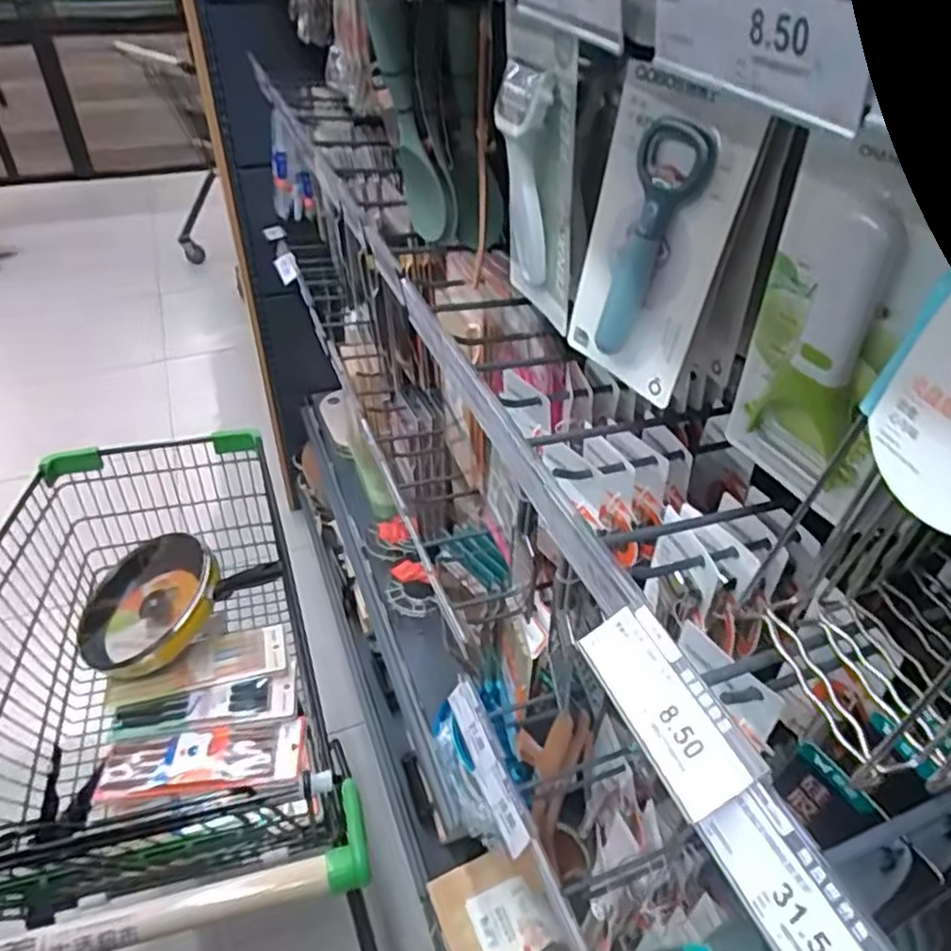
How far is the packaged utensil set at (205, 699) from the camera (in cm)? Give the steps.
Edge pixels: (109, 736), (297, 689)
Actual size ≈ 33.1 cm
Size in the image = √((297 - 109)² + (736 - 689)²) = 194 px
Focal length ≈ 700 px
Depth = focal length × actual size / size in the image = 700 × 33.1 / 194 = 119.4 cm
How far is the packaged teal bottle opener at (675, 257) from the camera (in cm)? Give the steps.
Edge pixels: (708, 88), (605, 370)
Actual size ≈ 18.0 cm
Size in the image = √((708 - 605)² + (370 - 88)²) = 300 px
Depth = focal length × actual size / size in the image = 700 × 18.0 / 300 = 42.0 cm
